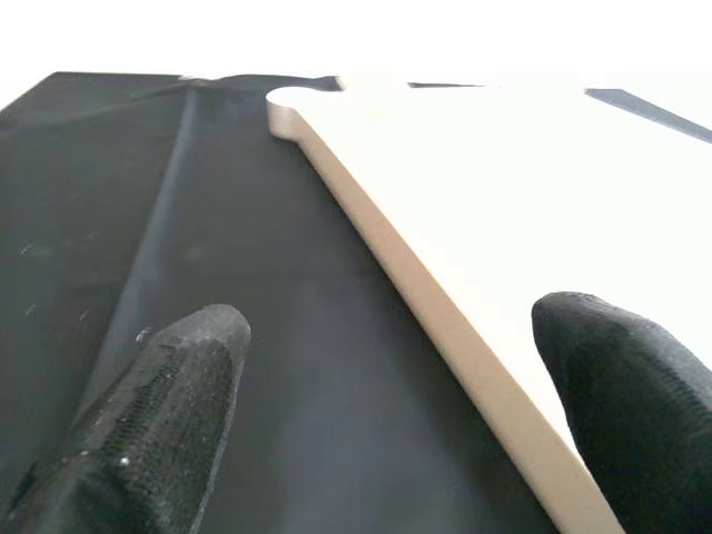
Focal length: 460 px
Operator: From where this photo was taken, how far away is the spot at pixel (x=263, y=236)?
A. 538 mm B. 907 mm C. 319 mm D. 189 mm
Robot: C
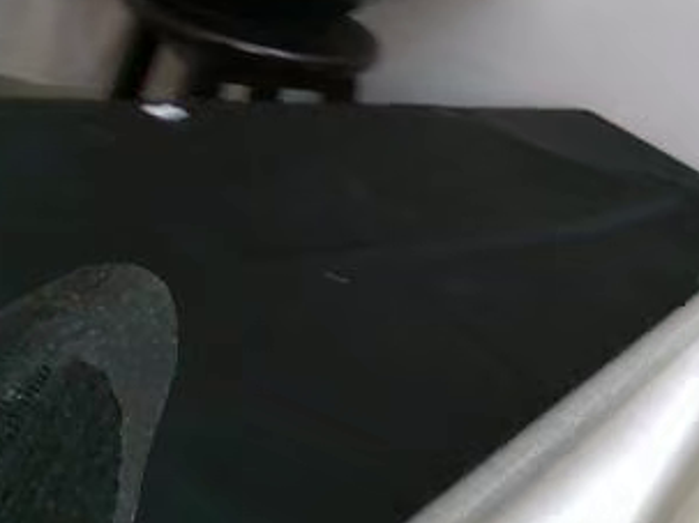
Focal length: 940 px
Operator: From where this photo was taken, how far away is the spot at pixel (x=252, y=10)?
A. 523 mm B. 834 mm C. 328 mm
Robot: B
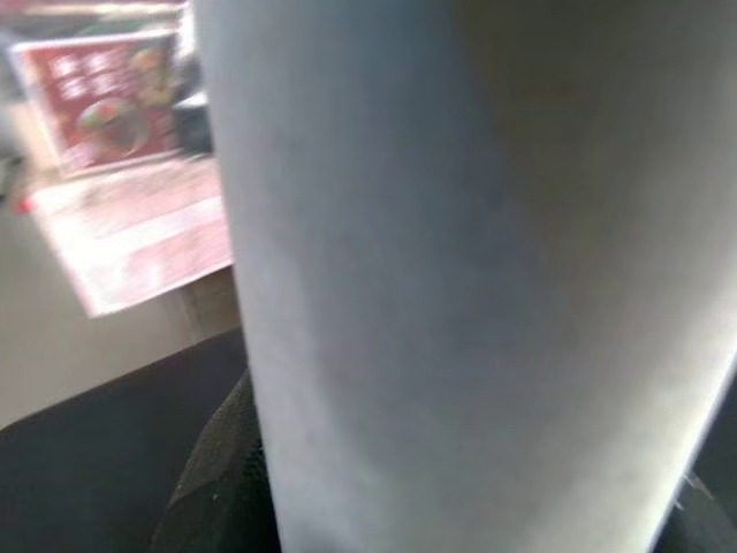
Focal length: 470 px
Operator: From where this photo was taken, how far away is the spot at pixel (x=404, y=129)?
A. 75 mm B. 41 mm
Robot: B
